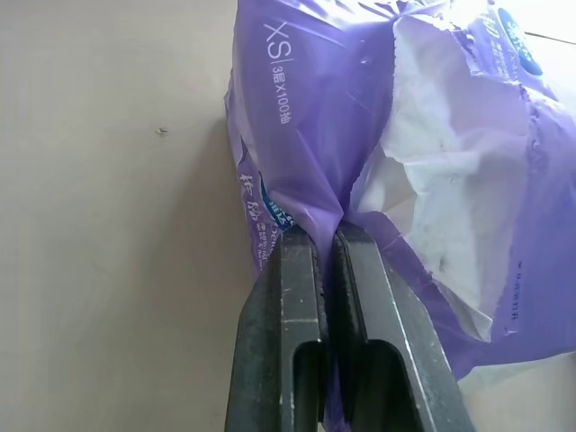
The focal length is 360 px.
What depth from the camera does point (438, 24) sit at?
0.359 feet

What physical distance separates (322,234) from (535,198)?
73 millimetres

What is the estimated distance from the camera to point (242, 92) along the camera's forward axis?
0.104 metres

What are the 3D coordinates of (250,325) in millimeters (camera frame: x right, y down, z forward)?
(-7, 19, 63)

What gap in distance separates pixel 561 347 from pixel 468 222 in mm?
62

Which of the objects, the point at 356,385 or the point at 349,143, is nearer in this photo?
the point at 356,385

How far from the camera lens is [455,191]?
10.2 cm

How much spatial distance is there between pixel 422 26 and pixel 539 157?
53 mm

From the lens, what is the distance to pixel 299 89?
0.093 m

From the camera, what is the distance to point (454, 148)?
103mm

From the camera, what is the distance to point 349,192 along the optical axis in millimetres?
97

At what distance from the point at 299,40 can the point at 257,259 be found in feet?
0.223

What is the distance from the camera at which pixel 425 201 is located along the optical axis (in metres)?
0.095

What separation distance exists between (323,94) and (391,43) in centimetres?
2.9

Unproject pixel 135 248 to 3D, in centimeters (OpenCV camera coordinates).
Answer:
(-5.7, 1.2, 13.1)

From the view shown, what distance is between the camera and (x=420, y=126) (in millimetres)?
100

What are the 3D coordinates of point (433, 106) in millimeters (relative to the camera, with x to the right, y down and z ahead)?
(43, -33, 104)

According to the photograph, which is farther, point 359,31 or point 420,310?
point 359,31

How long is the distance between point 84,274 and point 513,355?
14.8 cm

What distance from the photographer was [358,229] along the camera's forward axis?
3.49 inches
